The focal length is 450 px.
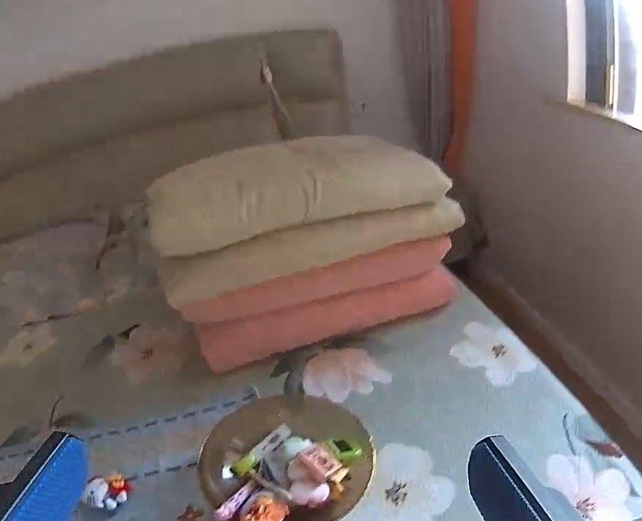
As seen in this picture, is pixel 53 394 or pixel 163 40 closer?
pixel 53 394

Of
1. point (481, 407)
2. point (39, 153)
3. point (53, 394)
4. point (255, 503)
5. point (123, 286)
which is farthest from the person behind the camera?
point (39, 153)

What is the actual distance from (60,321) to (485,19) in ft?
5.846

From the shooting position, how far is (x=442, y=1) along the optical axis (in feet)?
4.901

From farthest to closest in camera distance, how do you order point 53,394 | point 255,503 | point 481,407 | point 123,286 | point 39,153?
point 39,153
point 123,286
point 53,394
point 481,407
point 255,503

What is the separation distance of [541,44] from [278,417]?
139.3 centimetres

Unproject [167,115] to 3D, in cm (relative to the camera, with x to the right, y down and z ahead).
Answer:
(-53.8, -53.1, 149.8)

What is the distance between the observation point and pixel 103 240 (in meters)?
1.439

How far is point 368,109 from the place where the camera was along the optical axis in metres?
1.873

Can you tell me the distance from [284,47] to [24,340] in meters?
1.323

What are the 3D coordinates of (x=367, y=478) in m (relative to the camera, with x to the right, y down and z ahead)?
(0.072, 0.310, 0.594)

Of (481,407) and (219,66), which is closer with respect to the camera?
(481,407)

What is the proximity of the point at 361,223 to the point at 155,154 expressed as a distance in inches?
38.69

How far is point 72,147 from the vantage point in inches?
55.96

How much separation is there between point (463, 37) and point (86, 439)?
5.944 ft

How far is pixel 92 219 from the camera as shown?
4.789 ft

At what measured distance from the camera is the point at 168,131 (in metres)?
1.523

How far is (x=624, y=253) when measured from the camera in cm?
113.1

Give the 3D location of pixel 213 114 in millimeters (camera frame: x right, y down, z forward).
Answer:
(-379, -540, 1557)

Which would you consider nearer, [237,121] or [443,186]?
[443,186]

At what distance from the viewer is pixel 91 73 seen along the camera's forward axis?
55.16 inches

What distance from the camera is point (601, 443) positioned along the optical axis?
2.062 ft

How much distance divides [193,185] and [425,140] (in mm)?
1393
